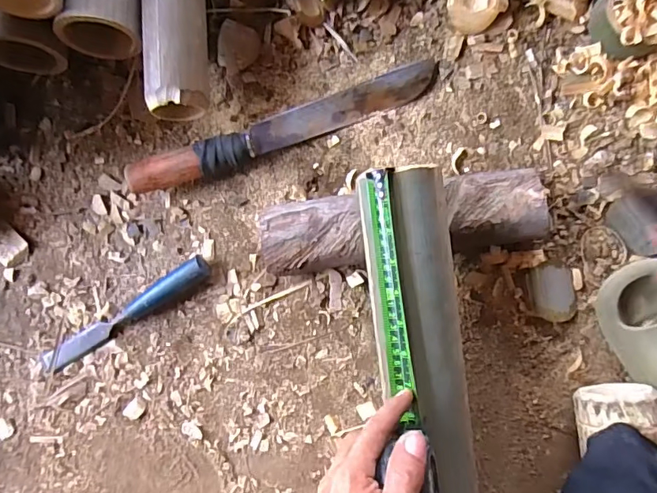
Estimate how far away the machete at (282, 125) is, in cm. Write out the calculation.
Edge pixels: (128, 188), (433, 78)
Physical size ≈ 34.8 cm
Apparent size = √((433 - 128)² + (188 - 78)²) = 324 px
Focal length ≈ 480 px
Distance = focal length · physical size / apparent size = 480 · 34.8 / 324 = 51.6 cm
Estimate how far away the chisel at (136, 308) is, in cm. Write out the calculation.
Edge pixels: (44, 372), (208, 263)
Physical size ≈ 21.9 cm
Apparent size = √((208 - 44)² + (372 - 263)²) = 197 px
Distance = focal length · physical size / apparent size = 480 · 21.9 / 197 = 53.4 cm
